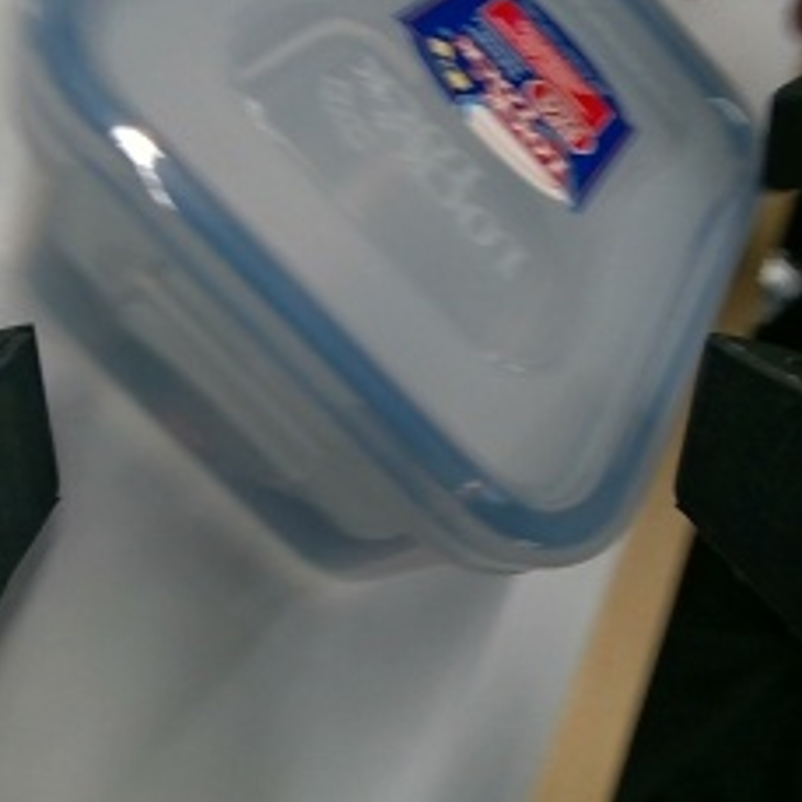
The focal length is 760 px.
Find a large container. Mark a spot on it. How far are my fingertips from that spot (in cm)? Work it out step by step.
Where the fingertips would meet: at (383, 399), depth: about 11.2 cm
Large container: at (404, 166), depth: about 9.3 cm
Ahead = object depth - fingertip depth = 9.3 - 11.2 = -1.9 cm
Right of the fingertips: about 0.1 cm
Down from the fingertips: about -2.9 cm
Total distance = sqrt(ahead^2 + right^2 + down^2) = sqrt((-1.9)^2 + 0.1^2 + (-2.9)^2) = 3.5 cm
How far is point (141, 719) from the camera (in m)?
0.104
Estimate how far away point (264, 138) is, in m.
0.085
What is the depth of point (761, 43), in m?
0.300
